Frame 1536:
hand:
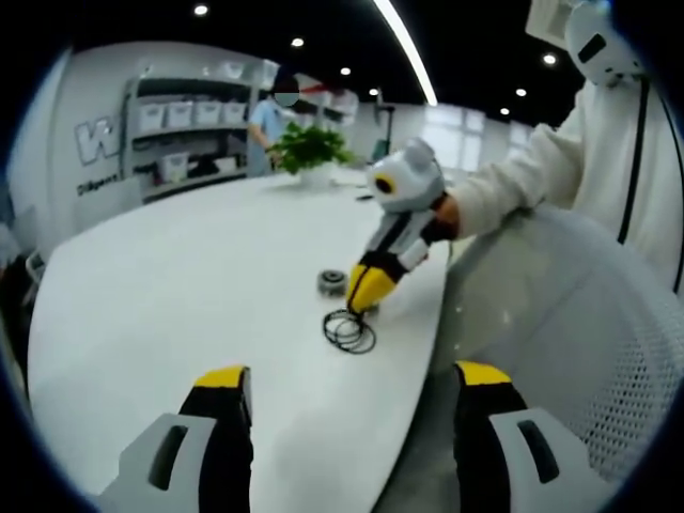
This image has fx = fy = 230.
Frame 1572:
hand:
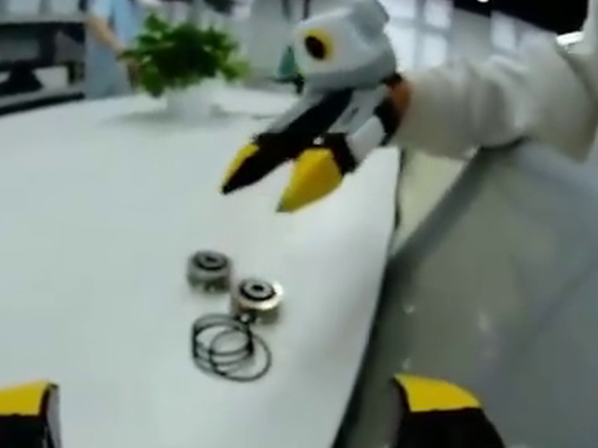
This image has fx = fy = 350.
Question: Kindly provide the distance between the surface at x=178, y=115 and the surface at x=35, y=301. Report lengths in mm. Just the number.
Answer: 806

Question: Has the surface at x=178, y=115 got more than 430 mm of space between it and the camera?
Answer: Yes

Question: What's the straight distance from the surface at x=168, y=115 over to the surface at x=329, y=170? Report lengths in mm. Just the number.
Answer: 925

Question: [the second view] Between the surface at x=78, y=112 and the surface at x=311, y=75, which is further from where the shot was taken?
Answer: surface at x=78, y=112

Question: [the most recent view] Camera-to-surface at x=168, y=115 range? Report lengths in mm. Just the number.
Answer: 1005

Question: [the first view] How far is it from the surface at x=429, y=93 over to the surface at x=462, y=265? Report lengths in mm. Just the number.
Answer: 5028

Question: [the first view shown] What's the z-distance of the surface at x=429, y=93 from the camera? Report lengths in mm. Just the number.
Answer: 3566

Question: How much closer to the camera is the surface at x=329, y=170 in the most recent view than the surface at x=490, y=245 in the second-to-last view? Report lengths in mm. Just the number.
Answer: 92

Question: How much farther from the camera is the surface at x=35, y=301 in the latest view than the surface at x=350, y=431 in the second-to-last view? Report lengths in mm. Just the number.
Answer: 83

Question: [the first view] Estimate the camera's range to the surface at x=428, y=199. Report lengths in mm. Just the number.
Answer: 226

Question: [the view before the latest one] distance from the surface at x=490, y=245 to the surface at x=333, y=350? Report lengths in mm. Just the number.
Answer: 301

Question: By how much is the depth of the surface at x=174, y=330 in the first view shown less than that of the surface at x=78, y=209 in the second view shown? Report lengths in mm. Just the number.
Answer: 173

